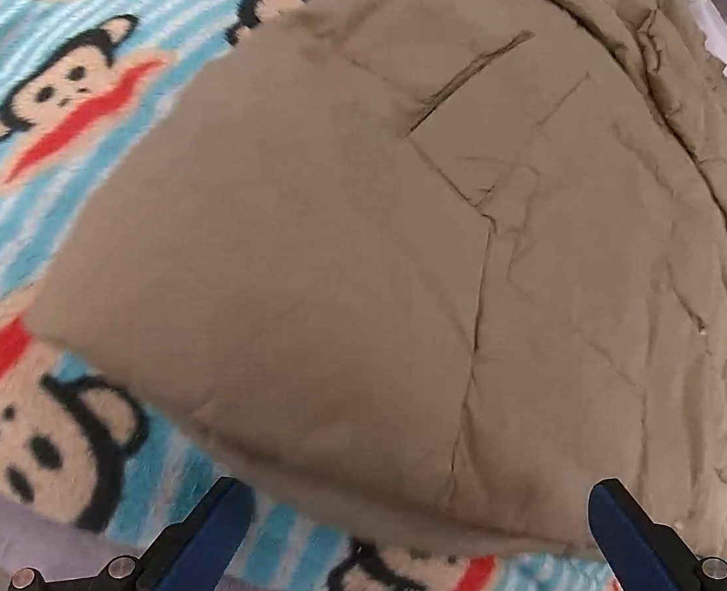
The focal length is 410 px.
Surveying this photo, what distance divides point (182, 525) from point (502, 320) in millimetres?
127

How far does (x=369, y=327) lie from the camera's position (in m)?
0.129

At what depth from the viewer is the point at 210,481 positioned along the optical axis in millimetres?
97

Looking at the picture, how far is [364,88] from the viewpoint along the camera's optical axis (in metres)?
0.140

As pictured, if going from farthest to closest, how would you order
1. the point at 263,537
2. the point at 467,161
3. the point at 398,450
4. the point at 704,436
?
the point at 704,436 > the point at 467,161 > the point at 398,450 > the point at 263,537

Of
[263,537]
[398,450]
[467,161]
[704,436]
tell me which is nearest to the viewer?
[263,537]

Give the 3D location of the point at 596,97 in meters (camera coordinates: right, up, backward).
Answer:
(0.126, 0.121, -0.186)

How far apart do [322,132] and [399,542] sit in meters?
0.140

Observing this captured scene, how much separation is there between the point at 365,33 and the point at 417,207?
75 mm

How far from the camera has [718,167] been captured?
0.891 feet

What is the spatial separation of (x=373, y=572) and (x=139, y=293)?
11.2cm

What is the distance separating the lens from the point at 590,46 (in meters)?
0.208

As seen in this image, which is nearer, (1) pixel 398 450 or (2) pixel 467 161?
(1) pixel 398 450

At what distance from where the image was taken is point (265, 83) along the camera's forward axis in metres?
0.133

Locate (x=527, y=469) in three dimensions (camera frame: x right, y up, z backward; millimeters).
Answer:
(64, -67, -139)

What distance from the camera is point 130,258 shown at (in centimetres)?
10.5

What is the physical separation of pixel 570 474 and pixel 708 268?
0.202 m

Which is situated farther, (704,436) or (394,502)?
(704,436)

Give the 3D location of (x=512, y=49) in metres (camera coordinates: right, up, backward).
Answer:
(0.065, 0.122, -0.161)

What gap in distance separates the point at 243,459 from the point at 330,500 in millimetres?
29

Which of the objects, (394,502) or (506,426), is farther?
(506,426)

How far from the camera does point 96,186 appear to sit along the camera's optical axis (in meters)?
0.106

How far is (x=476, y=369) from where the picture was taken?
0.468 ft
